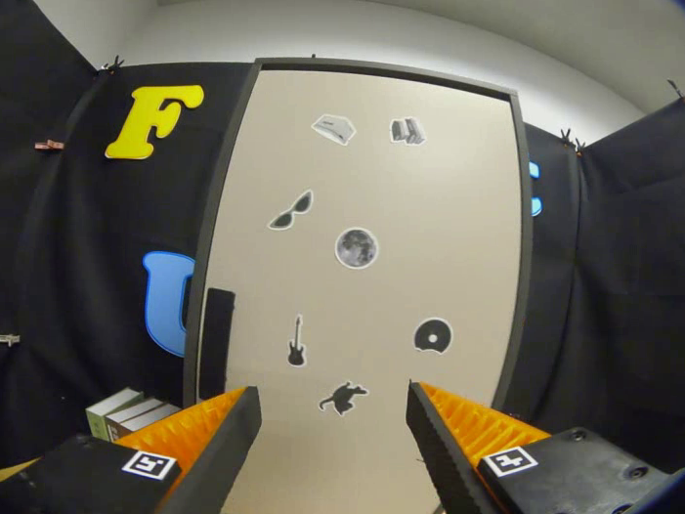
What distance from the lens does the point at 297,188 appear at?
338mm

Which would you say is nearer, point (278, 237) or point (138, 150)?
point (278, 237)

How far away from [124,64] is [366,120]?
1.070m

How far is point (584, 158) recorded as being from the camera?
2.602ft

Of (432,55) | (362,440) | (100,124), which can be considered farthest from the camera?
(432,55)

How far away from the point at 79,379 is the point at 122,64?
3.994 feet

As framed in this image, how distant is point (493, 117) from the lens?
1.105ft

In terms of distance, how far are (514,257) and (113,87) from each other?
4.078 ft

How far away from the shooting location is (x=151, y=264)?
2.291ft

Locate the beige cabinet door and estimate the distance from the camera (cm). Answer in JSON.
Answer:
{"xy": [365, 280], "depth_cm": 32.5}

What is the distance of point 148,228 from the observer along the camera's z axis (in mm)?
737

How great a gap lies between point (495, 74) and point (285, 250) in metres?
1.777

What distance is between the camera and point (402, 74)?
34.6 centimetres

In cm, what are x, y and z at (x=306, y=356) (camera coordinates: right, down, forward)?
(-3.8, 12.0, 31.9)

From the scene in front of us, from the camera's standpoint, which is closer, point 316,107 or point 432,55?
point 316,107

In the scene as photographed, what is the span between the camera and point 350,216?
13.09 inches

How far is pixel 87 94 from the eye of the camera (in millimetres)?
658

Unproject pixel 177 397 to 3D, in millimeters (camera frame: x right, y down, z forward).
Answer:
(-431, 427, 674)
